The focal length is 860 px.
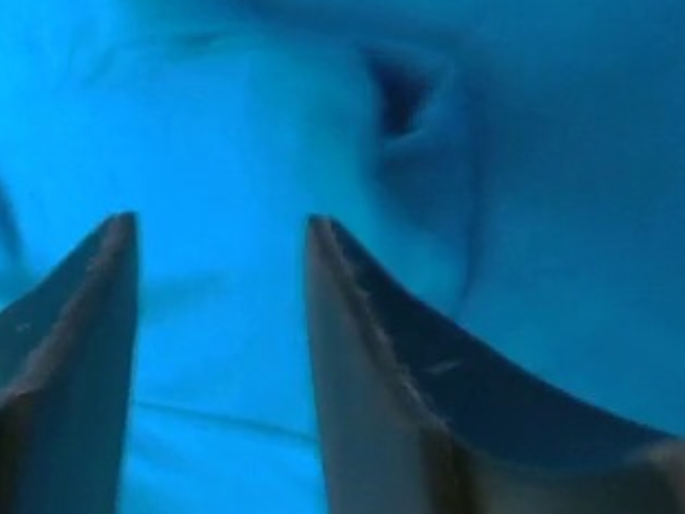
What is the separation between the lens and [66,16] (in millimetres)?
234

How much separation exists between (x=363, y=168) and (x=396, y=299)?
0.081 metres

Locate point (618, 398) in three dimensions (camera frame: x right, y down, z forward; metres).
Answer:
(0.049, 0.025, 0.158)

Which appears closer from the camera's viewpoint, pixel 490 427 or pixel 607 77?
pixel 490 427

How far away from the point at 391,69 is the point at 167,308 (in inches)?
3.60

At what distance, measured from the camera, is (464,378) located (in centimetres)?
8.1

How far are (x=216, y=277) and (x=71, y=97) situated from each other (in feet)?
0.250

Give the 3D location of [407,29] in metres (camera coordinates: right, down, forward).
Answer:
(0.013, -0.047, 0.171)

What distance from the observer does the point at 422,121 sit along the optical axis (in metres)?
0.171

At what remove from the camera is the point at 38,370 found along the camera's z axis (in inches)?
2.91

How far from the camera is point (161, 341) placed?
0.742 ft

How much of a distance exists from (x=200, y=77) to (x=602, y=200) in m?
0.101

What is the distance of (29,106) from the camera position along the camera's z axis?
25.5cm

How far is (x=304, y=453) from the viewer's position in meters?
0.207

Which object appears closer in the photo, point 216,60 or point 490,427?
point 490,427

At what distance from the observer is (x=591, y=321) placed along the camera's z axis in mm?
159

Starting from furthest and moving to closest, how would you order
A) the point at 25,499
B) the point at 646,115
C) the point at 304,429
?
1. the point at 304,429
2. the point at 646,115
3. the point at 25,499

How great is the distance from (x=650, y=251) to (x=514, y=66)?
41 millimetres

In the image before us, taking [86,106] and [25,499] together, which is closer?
[25,499]

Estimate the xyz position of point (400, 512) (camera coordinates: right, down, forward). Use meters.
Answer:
(0.005, 0.023, 0.076)

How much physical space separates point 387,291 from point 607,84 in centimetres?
6.9

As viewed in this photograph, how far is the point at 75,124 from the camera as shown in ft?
0.786

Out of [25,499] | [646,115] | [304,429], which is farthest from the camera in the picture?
[304,429]
